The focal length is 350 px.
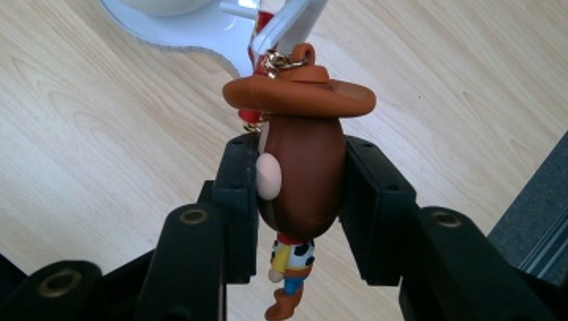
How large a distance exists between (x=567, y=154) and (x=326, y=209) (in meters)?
1.39

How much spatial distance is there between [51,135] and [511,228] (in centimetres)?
126.1

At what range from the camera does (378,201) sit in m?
0.08

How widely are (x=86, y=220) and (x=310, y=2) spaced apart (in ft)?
0.94

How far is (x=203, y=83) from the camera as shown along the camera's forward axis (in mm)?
335

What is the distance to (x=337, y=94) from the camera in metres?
0.09

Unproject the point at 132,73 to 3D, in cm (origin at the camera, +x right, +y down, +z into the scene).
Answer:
(-14.7, -8.4, 32.4)

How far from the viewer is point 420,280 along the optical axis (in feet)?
0.23

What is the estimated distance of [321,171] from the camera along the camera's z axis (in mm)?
91

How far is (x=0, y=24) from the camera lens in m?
0.31

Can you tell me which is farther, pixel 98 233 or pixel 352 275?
pixel 352 275

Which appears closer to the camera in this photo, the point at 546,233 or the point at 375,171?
the point at 375,171

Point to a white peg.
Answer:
(284,21)

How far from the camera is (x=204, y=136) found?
0.34 meters

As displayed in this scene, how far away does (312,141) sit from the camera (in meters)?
0.09

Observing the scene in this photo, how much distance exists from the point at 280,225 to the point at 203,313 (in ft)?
0.15

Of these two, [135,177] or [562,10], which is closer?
[135,177]

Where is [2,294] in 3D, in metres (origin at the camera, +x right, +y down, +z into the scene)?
(-0.267, 0.127, 0.316)
